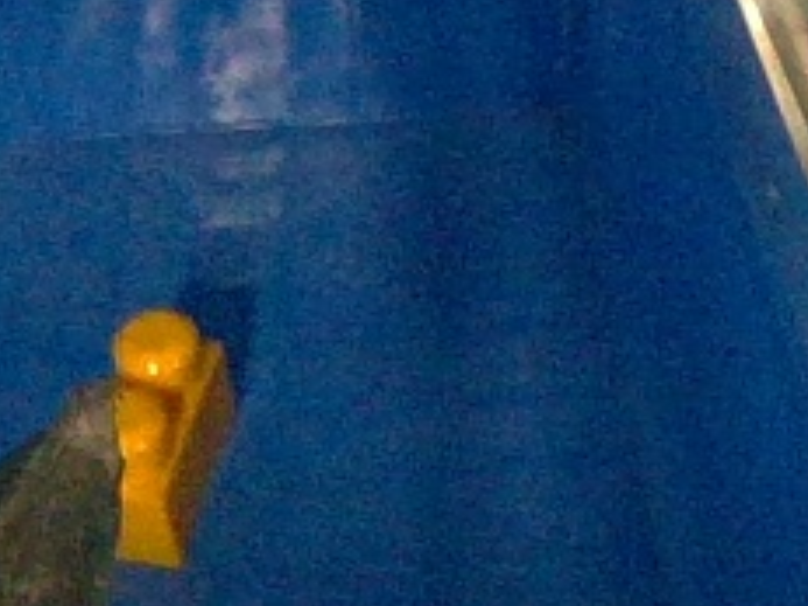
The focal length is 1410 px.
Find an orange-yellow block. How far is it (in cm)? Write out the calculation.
Pixel: (169, 404)
Edges: (171, 312), (179, 564)
Size in the image = √((179 - 171)² + (564 - 312)²) = 252 px
Real size ≈ 8.0 cm
Depth = focal length × real size / size in the image = 1410 × 8.0 / 252 = 44.8 cm
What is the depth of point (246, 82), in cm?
58.5
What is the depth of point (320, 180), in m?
0.576
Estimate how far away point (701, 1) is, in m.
0.401
